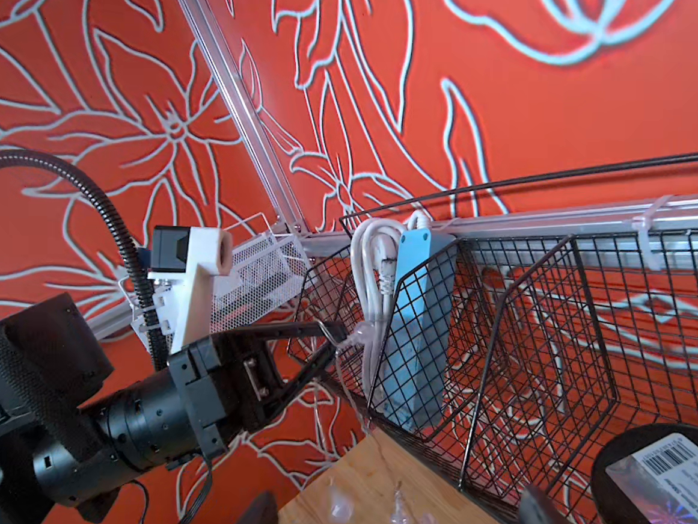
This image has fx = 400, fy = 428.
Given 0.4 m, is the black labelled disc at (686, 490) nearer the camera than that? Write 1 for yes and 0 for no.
1
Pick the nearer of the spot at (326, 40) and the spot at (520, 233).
spot at (520, 233)
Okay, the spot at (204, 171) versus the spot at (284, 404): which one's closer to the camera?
spot at (284, 404)
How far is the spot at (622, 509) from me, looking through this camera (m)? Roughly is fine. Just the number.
0.19
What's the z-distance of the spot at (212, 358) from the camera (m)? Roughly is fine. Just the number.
0.27
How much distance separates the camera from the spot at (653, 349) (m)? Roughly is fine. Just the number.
0.27
